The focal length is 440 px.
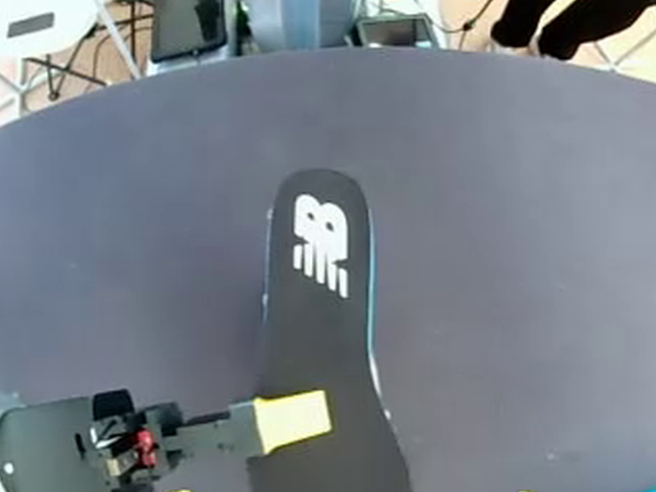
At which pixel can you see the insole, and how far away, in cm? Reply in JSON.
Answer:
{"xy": [340, 410], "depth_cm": 21.9}

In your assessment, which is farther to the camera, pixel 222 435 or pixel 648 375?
pixel 648 375

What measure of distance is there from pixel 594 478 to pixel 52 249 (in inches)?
30.58

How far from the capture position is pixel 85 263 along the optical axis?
0.483 m

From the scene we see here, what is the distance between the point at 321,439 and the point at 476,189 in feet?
1.264

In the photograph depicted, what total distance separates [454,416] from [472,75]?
437mm

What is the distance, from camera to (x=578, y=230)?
50.1cm

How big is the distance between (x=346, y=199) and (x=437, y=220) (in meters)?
0.268

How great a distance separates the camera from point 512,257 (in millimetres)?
492

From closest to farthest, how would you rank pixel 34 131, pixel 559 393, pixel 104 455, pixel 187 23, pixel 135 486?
pixel 104 455 → pixel 135 486 → pixel 559 393 → pixel 34 131 → pixel 187 23

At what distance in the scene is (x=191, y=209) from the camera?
495 millimetres

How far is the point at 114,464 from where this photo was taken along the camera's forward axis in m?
0.155

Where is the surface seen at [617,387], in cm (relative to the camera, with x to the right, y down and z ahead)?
(38.5, 17.1, 46.6)

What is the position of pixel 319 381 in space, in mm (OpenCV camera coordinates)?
(-5, 71, 223)

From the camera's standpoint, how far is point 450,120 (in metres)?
0.521

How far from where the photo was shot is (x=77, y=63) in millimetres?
1380

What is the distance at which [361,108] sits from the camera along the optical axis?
0.521 metres

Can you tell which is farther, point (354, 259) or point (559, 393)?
point (559, 393)
